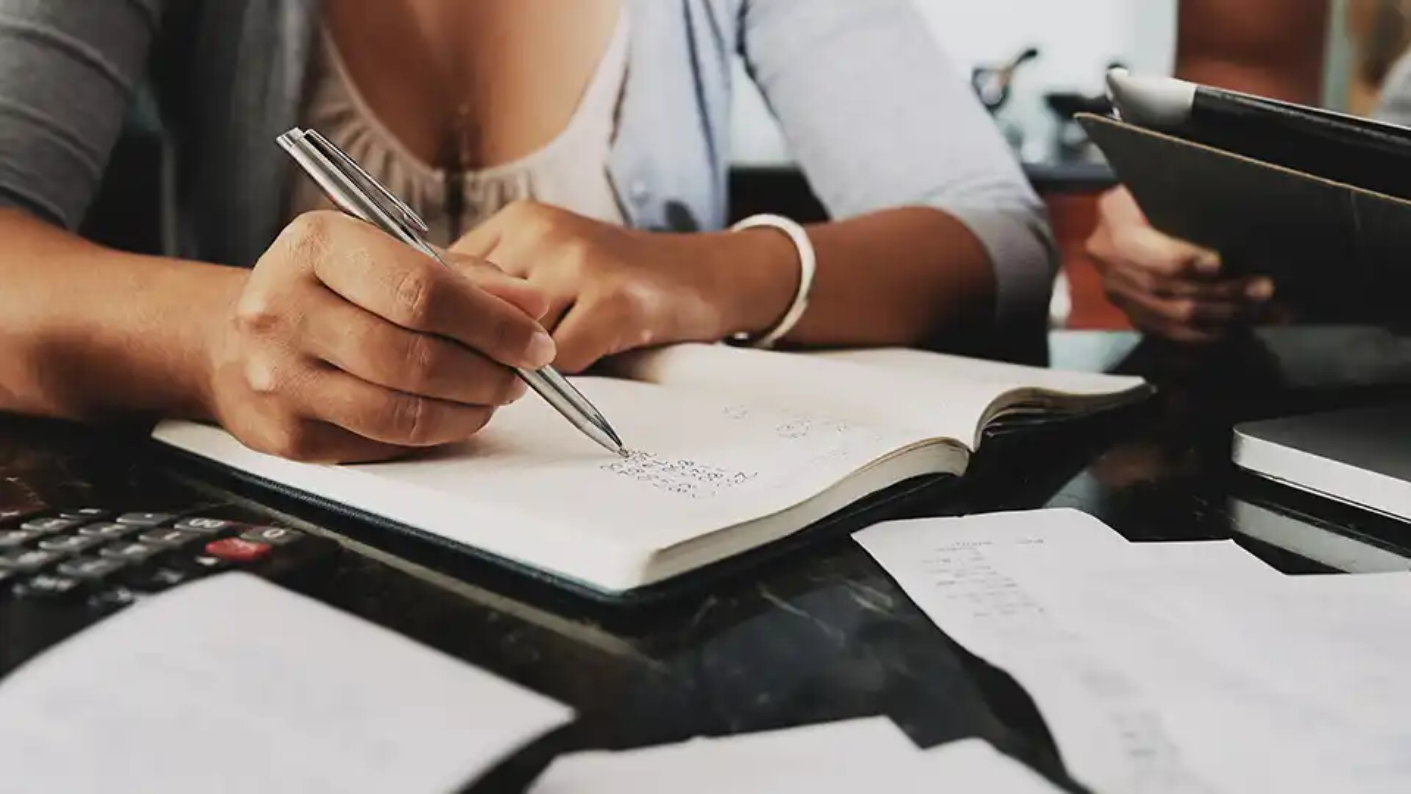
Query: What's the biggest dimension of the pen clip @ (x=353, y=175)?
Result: 5 centimeters
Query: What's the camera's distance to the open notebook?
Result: 54 centimeters
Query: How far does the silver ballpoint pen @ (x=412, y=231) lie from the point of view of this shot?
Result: 55 centimeters
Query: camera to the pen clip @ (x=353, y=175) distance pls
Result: 53 centimeters
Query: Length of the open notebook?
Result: 28 centimeters
